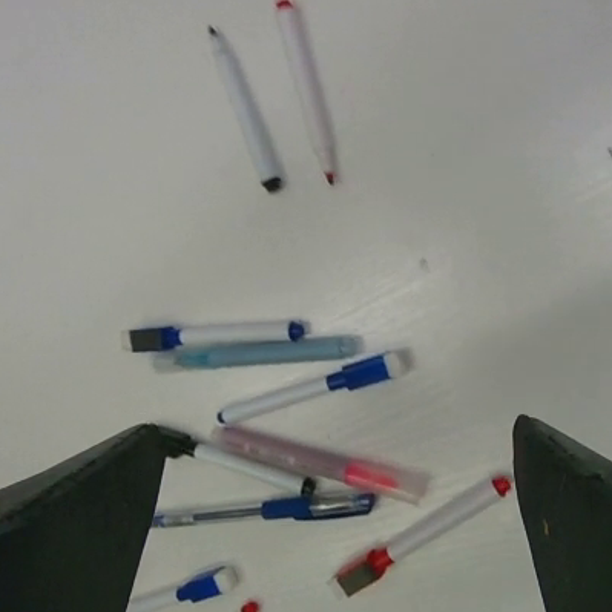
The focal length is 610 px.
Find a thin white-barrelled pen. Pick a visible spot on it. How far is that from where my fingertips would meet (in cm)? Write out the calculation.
Where the fingertips would meet: pixel (336, 435), depth ≈ 14.9 cm
Thin white-barrelled pen: pixel (229, 69), depth ≈ 29.9 cm
Ahead = object depth - fingertip depth = 29.9 - 14.9 = 15.0 cm
Right of the fingertips ≈ -5.8 cm
Down from the fingertips ≈ -16.2 cm
Straight-line distance = √(ahead² + right² + down²) = √(15.0² + (-5.8)² + (-16.2)²) = 22.8 cm
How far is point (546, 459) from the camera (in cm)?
12.4
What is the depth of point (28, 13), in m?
0.340
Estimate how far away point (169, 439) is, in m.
0.340
